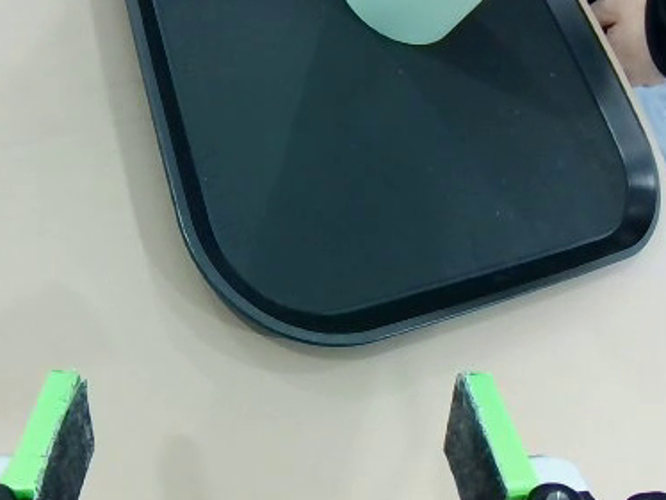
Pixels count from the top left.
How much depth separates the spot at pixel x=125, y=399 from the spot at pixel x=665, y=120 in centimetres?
87.6
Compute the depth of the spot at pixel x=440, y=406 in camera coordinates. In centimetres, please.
25.7
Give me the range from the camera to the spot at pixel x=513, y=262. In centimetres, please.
28.8
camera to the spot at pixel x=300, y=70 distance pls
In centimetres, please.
27.8
